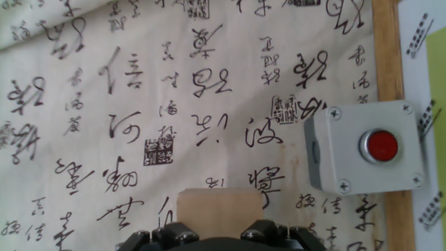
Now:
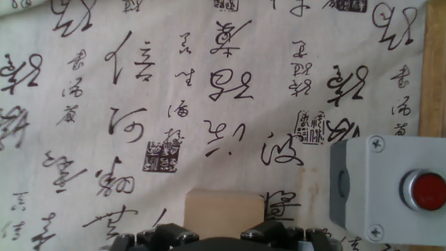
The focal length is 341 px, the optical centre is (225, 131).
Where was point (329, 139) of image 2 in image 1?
[301, 117]
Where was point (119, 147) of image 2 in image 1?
[120, 148]
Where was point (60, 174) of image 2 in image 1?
[72, 178]
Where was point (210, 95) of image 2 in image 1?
[194, 93]
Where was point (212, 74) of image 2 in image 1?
[194, 75]
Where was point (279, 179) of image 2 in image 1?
[263, 157]
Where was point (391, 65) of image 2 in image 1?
[347, 47]
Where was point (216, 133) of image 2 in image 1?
[203, 124]
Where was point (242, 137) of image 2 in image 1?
[226, 125]
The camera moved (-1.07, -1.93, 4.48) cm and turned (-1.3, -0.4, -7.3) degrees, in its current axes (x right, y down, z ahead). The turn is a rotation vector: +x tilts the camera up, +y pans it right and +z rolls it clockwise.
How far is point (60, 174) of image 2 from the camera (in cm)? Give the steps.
In image 1: (72, 178)
Lens distortion: small
With the camera's turn undone = (72, 178) rotated by (1.3, 0.4, 7.3) degrees = (71, 150)
Shift in y = 150 − 174 = -24 px
Pixels from centre = 150 − 131 = 19 px
Depth = (focal length × move down − pixels from centre × move ahead) / shift = (341 × (-1.93) − 19 × 4.48) / (-24) = (-658.13 − 85.12) / (-24) = -743.25 / (-24) = 31.0 cm
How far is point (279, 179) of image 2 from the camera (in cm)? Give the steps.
In image 1: (263, 157)
Lens distortion: small
With the camera's turn undone = (263, 157) rotated by (1.3, 0.4, 7.3) degrees = (262, 154)
Shift in y = 154 − 179 = -25 px
Pixels from centre = 154 − 131 = 23 px
Depth = (focal length × move down − pixels from centre × move ahead) / shift = (341 × (-1.93) − 23 × 4.48) / (-25) = (-658.13 − 103.04) / (-25) = -761.17 / (-25) = 30.4 cm
